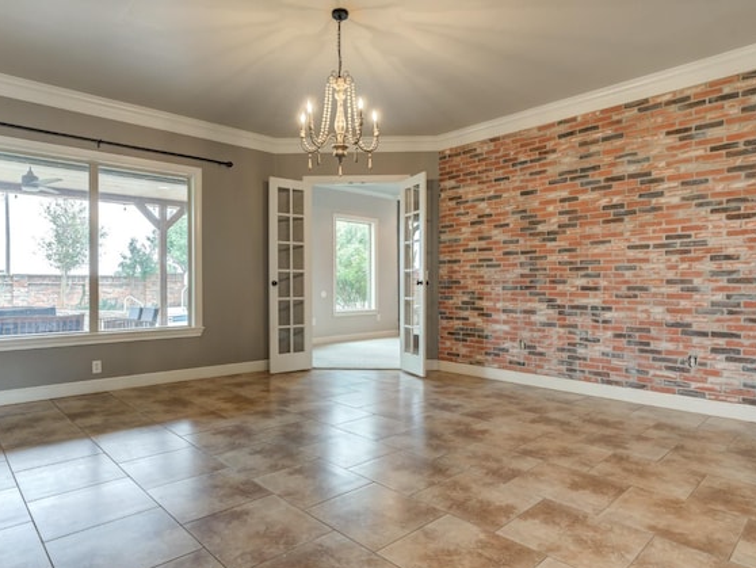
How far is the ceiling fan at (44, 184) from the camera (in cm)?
427.9
